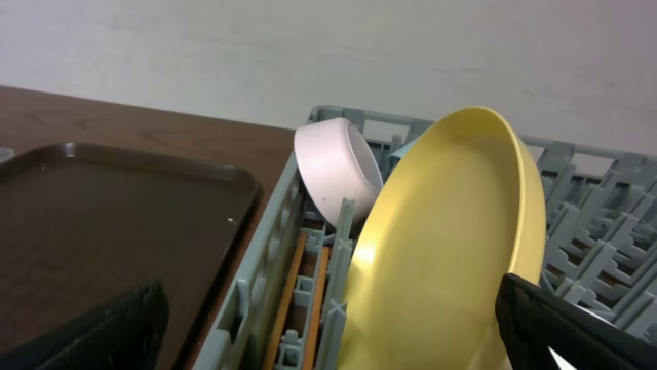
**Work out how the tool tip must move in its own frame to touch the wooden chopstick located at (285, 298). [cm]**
left by 3.4, down by 12.9, forward by 13.9

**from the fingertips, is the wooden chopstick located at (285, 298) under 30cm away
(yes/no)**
Yes.

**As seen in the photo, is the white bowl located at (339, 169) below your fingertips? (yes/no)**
No.

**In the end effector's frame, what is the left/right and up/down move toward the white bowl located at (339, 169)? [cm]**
right by 1.1, down by 4.1

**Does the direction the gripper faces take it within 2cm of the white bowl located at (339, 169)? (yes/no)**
No.

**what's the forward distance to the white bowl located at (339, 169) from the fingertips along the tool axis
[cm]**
20.5

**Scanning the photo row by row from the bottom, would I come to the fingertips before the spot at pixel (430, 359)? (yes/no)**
No.

